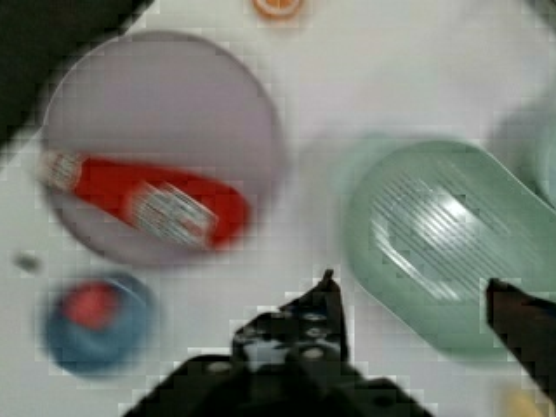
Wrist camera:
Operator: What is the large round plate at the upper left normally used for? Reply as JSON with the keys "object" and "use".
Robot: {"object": "plate", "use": "serving or holding food"}
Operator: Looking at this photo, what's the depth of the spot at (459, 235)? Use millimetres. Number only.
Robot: 535
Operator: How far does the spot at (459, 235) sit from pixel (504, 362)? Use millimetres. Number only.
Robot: 145
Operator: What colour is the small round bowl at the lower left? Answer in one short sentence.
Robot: The small bowl is blue.
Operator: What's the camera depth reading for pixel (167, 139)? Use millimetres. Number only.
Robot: 558
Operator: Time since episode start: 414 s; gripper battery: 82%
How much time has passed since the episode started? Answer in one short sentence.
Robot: 414 s have passed since the episode started.
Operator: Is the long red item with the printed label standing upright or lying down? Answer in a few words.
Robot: Lying down.
